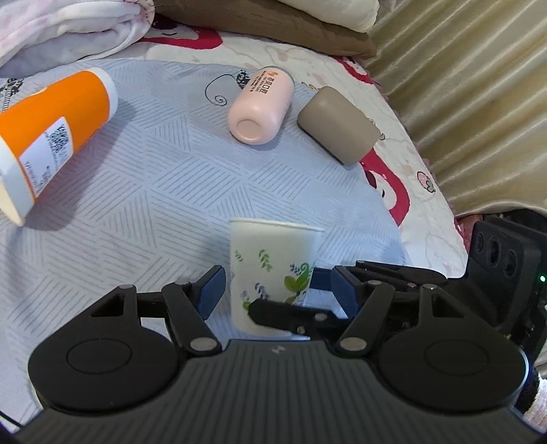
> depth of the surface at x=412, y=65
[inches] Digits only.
34.3
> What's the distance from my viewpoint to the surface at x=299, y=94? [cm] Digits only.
40.1
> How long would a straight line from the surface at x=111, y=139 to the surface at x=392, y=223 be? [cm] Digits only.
40.6
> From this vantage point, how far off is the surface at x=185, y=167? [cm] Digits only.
23.1
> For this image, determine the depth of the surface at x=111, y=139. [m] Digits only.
0.200
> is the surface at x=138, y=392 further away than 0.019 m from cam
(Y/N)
Y.
